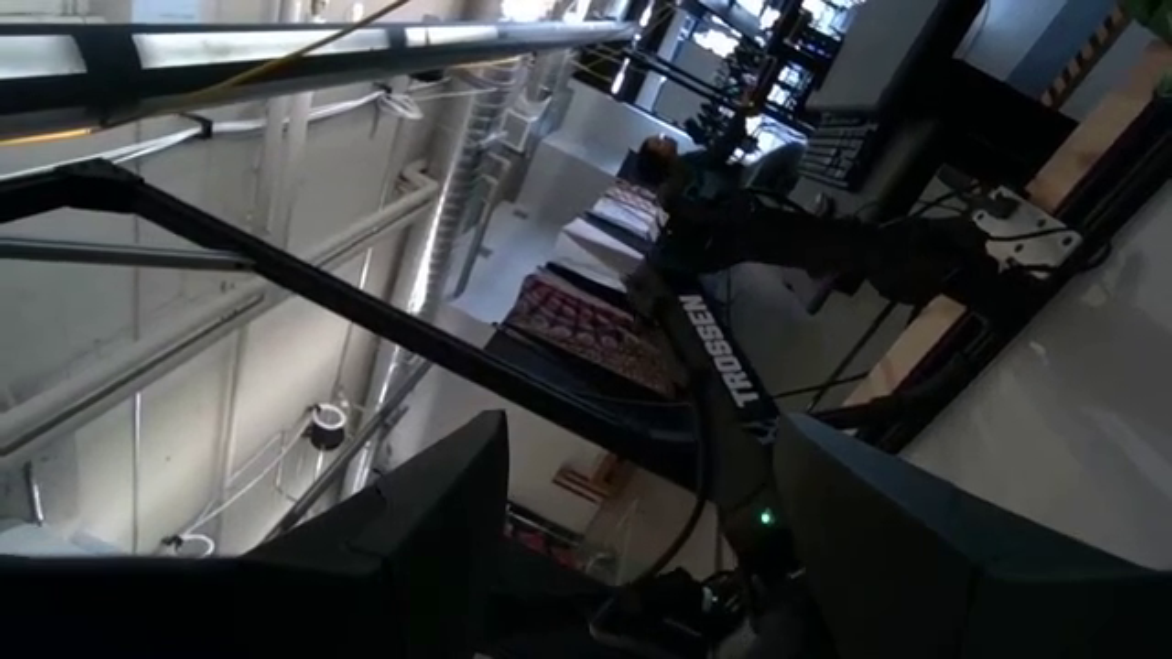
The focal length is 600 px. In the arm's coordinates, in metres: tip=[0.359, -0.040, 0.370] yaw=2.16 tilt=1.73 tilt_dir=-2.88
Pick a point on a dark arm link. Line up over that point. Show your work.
Dark arm link: at (720, 357)
Going straight down, the gripper lands: right of the picture
Gap right in the picture ≈ 0.038 m (measured parallel to the ground, though from here the point appears left of the landing spot)
Gap up in the picture ≈ 0.284 m
Picture right, in the arm's axes = (cos(yaw), sin(yaw)) = (cos(2.16), sin(2.16)) = (-0.556, 0.831)
Picture up, in the arm's axes = (-sin(yaw), cos(yaw)) = (-0.831, -0.556)
Move = gap right × picture right + gap up × picture up = 0.038 × (-0.556, 0.831) + 0.284 × (-0.831, -0.556) = (-0.257, -0.126) m
Target = tip + move = (0.359, -0.040) + (-0.257, -0.126) = (0.102, -0.166) m
Length of the move = √((-0.257)² + (-0.126)²) = 0.286 m
Already lined up (within 0.02 m)? 0.286 ≥ 0.02, so no
